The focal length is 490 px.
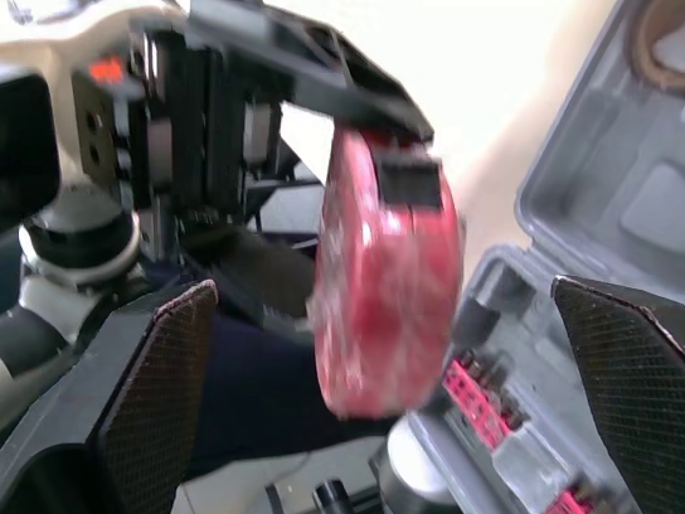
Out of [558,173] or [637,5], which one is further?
[558,173]

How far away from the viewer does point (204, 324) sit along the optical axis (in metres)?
0.093

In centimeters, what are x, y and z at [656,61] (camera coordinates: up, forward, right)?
(7.3, 18.1, 11.7)

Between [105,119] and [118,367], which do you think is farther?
[105,119]

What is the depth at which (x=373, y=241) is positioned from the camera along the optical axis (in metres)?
0.086

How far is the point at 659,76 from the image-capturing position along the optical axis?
178mm

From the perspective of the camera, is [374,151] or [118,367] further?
[374,151]

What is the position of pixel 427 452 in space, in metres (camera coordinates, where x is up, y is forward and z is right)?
(-0.108, 0.269, 0.047)

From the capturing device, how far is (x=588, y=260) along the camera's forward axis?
0.655ft

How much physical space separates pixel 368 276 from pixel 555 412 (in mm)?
170

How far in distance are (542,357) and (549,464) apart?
45 mm

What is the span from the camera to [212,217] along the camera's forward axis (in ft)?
0.546

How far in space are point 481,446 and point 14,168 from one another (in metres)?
0.239

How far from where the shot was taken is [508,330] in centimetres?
24.1

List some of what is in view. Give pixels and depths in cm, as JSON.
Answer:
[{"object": "tape roll", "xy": [655, 1], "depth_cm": 18.0}]

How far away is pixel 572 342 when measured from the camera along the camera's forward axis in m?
0.093

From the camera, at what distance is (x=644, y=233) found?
184mm

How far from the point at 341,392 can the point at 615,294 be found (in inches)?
2.12
